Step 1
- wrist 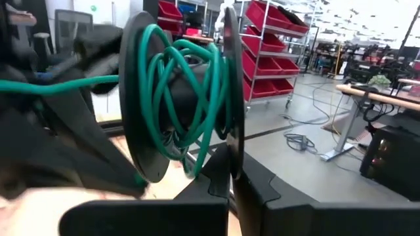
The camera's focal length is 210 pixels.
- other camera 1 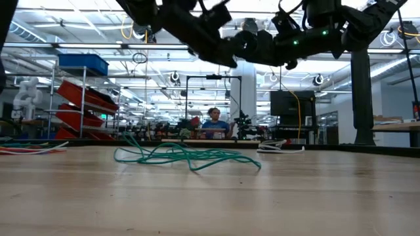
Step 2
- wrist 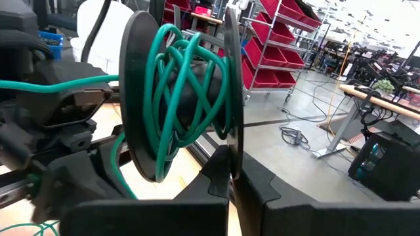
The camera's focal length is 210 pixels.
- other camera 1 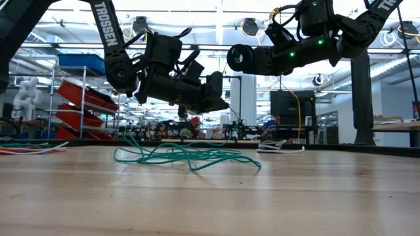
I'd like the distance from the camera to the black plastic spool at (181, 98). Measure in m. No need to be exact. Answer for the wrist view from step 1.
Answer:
Roughly 0.1 m from the viewpoint.
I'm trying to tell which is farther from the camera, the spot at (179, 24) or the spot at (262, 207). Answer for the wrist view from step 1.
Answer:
The spot at (179, 24) is further away.
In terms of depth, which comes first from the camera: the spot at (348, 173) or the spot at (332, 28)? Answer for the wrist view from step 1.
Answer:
That would be the spot at (348, 173).
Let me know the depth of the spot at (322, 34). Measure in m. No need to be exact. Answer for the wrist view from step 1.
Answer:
5.3 m, roughly.
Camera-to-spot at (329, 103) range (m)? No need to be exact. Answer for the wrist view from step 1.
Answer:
Roughly 4.3 m.
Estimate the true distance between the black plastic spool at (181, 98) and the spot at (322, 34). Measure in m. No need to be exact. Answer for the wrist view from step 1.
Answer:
The distance is about 6.2 m.
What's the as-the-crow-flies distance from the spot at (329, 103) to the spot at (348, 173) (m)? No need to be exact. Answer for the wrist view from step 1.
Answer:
2.7 m
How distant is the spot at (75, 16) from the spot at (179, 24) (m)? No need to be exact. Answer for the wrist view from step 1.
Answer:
1.8 m
